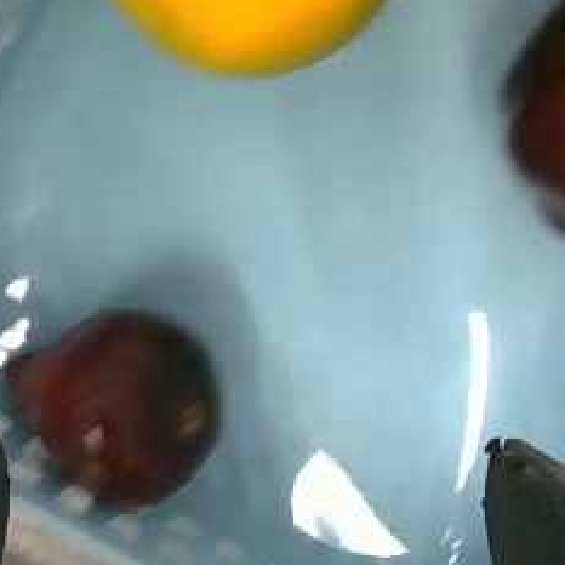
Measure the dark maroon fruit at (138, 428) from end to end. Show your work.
Real size ≈ 4.8 cm
Opposite edges: (82, 324), (172, 491)
Size in the image = √((172 - 82)² + (491 - 324)²) = 190 px
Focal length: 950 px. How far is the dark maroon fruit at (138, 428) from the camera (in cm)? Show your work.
Depth = focal length · real size / size in the image = 950 · 4.8 / 190 = 24.0 cm
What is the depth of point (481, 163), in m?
0.26
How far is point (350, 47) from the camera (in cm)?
25.5
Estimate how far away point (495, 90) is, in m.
0.26
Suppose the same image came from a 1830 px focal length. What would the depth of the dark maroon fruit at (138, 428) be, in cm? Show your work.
Depth = focal length · real size / size in the image = 1830 · 4.8 / 190 = 46.2 cm
